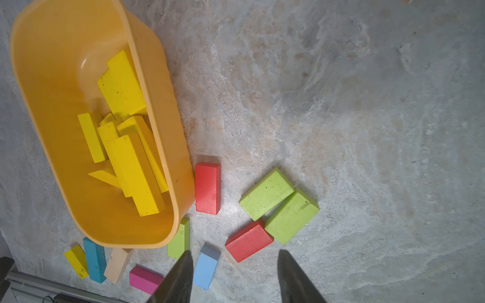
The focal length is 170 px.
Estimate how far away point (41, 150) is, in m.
0.302
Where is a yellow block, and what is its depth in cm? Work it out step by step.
Location: (127, 145)
Edges: (122, 136), (153, 213)
Apparent size = sqrt((153 - 122)**2 + (213 - 136)**2) = 83 px
Real size ~ 9.0 cm
Distance = focal length * real size / apparent size = 170 * 9.0 / 83 = 18.4 cm
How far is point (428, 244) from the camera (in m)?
0.175
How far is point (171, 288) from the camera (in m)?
0.066
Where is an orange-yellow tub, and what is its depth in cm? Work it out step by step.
Location: (66, 37)
Edges: (39, 138), (176, 103)
Apparent size = sqrt((176 - 39)**2 + (138 - 103)**2) = 141 px
Real size ~ 16.4 cm
Distance = focal length * real size / apparent size = 170 * 16.4 / 141 = 19.8 cm
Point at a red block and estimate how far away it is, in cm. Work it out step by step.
Location: (251, 239)
Edges: (241, 229), (255, 252)
Apparent size = sqrt((255 - 241)**2 + (252 - 229)**2) = 27 px
Real size ~ 3.3 cm
Distance = focal length * real size / apparent size = 170 * 3.3 / 27 = 20.8 cm
